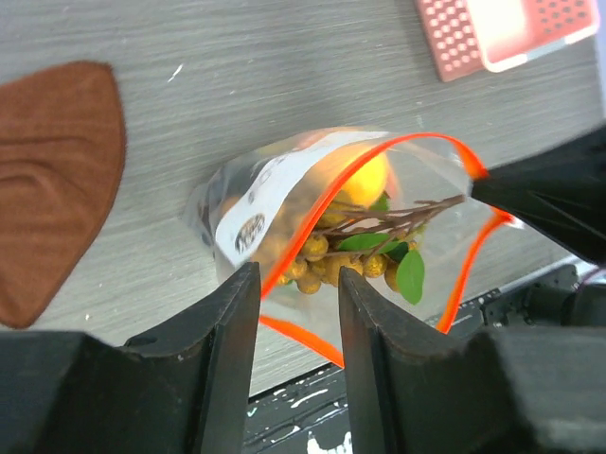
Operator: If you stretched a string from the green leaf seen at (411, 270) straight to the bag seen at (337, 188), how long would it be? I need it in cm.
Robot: Roughly 11.5cm
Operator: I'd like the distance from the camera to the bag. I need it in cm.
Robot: Roughly 19.3cm
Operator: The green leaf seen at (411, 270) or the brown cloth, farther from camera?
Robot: The brown cloth
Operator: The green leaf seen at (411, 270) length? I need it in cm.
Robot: Roughly 4.0cm
